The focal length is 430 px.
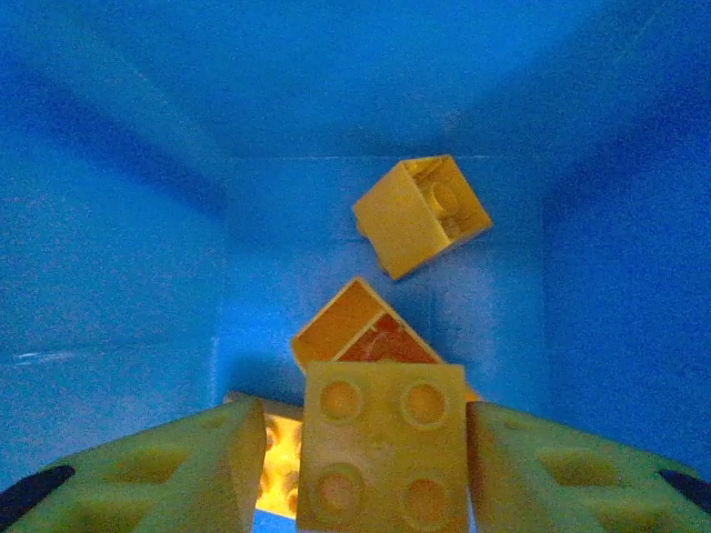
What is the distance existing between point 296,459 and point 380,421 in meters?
0.073

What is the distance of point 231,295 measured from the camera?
172 millimetres

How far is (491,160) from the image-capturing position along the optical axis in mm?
166

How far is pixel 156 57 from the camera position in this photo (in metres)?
0.109

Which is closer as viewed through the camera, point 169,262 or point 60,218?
point 60,218

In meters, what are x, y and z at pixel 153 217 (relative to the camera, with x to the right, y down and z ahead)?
(-0.061, -0.015, 0.130)

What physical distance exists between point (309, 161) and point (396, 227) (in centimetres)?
4.8

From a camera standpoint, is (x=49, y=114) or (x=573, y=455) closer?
(x=573, y=455)

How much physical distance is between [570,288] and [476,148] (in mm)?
61

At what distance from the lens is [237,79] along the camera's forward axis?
0.391ft

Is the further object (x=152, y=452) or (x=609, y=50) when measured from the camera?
(x=609, y=50)

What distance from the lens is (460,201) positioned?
0.155m

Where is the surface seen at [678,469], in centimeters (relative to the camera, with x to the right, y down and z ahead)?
(4.7, 3.0, 6.3)

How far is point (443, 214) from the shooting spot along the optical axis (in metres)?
0.149

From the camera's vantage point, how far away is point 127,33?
10.0 centimetres

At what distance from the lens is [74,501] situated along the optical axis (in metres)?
0.056

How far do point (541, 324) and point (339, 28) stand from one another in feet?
0.396

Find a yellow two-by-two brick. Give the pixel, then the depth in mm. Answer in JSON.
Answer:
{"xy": [383, 450], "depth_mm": 81}
